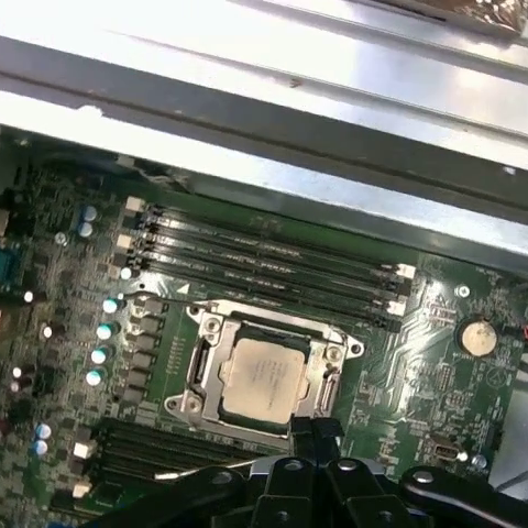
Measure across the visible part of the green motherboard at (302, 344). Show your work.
Actual size: about 29.9 cm
Opposite edges: (6, 347), (521, 342)
Size in pixels = sqrt((521 - 6)^2 + (347 - 342)^2) = 515 px
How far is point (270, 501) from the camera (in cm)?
9.4
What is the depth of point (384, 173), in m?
0.099
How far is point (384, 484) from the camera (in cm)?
11.0
